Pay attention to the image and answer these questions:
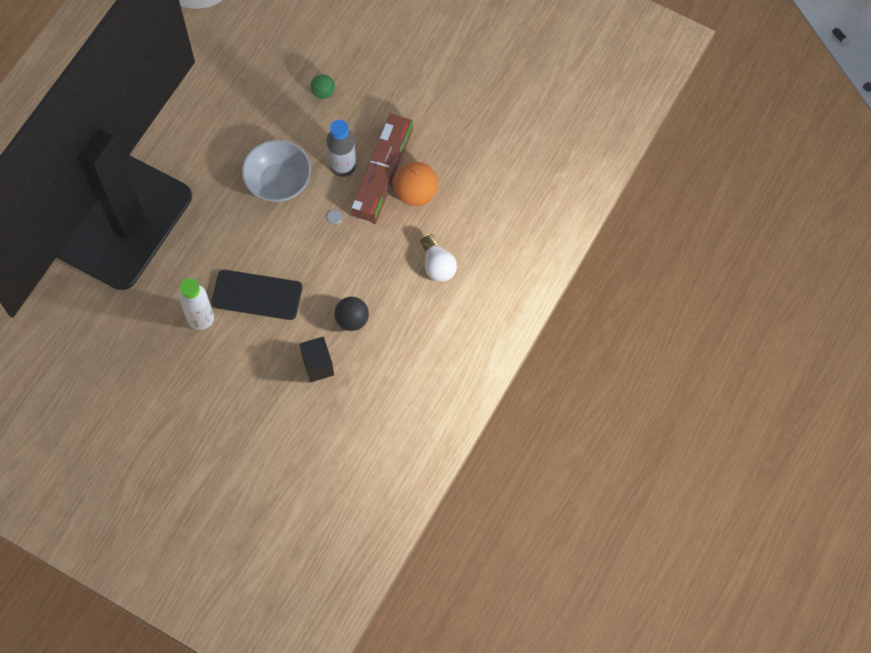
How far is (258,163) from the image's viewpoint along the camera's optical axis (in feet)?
8.45

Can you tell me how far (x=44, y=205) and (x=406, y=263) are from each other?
1.989 feet

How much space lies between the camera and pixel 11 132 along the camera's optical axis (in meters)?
2.61

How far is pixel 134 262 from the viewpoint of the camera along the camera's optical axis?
2.51 meters

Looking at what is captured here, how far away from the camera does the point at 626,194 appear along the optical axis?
325.4 centimetres

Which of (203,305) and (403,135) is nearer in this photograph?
(203,305)

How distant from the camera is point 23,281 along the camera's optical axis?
2.31 metres

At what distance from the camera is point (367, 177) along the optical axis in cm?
254.1

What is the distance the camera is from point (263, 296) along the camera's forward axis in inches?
98.06

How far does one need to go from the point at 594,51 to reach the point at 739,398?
82.9 cm

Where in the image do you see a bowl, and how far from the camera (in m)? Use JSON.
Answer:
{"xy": [276, 170], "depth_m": 2.582}

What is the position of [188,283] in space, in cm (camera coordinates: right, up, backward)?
(-38.9, 6.8, -236.6)

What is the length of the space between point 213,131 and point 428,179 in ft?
1.31

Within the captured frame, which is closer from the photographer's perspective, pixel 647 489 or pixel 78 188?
pixel 78 188

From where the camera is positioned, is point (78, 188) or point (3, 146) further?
point (3, 146)

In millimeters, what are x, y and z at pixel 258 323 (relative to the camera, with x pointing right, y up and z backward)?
(-292, 4, -2481)

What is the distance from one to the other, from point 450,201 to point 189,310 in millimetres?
489

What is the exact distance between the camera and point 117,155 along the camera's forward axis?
233.9 cm

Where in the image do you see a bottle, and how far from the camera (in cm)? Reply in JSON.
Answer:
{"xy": [195, 305], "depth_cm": 238.6}
